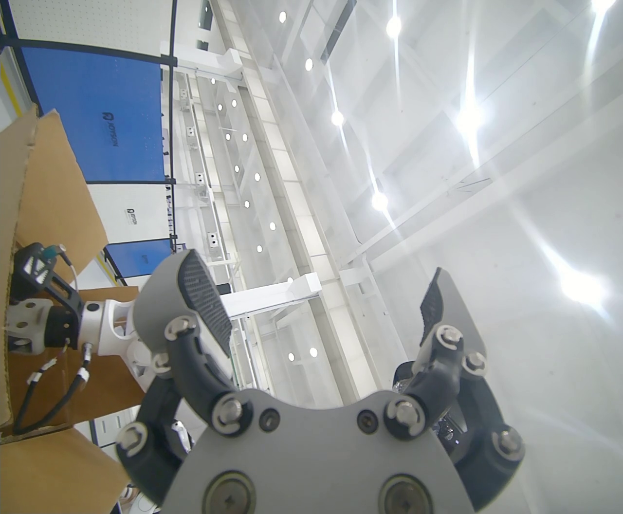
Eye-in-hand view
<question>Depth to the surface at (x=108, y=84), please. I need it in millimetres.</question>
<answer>1719</answer>
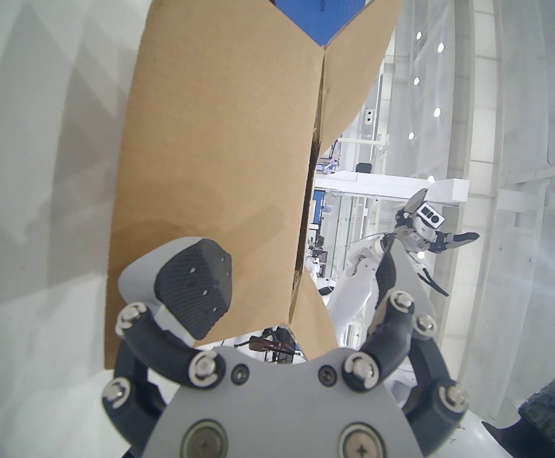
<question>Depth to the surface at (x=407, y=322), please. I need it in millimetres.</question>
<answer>73</answer>
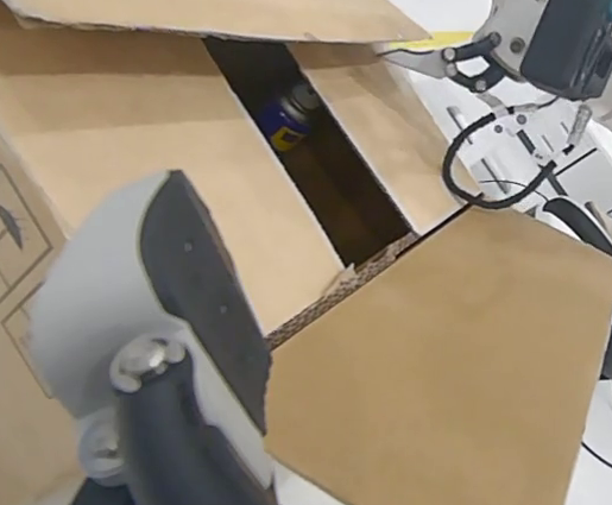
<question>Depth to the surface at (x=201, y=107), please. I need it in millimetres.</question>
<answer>282</answer>
